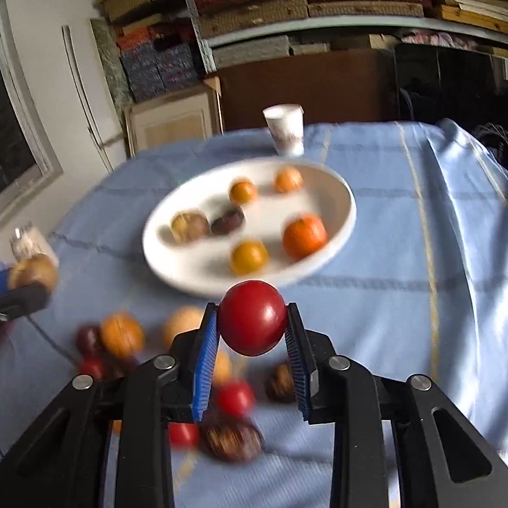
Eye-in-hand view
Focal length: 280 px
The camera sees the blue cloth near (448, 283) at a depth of 21.3 cm.
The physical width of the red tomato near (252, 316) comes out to 3.0 cm.
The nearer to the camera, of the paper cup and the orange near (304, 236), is the orange.
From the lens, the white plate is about 30.1 cm away.
